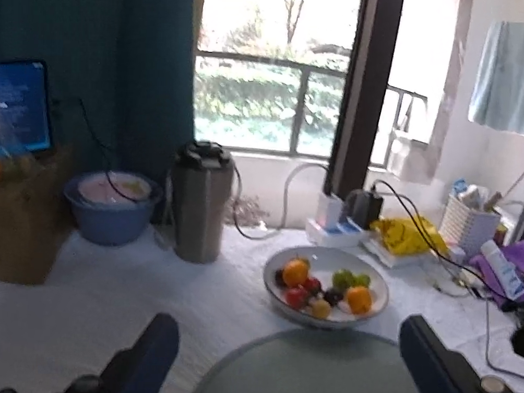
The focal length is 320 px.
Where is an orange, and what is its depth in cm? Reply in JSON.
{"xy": [359, 299], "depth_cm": 40.6}
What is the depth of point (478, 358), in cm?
35.7
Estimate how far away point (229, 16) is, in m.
1.54
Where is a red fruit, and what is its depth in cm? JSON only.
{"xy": [295, 297], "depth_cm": 39.5}
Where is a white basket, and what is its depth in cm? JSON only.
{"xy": [466, 228], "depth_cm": 56.8}
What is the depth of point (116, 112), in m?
0.47
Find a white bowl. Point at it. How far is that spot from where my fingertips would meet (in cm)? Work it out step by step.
Where the fingertips would meet: at (285, 318), depth ≈ 13.1 cm
White bowl: at (324, 259), depth ≈ 50.7 cm
Ahead = object depth - fingertip depth = 50.7 - 13.1 = 37.6 cm
Right of the fingertips ≈ 6.2 cm
Down from the fingertips ≈ 0.4 cm
Straight-line distance = √(ahead² + right² + down²) = √(37.6² + 6.2² + 0.4²) = 38.1 cm
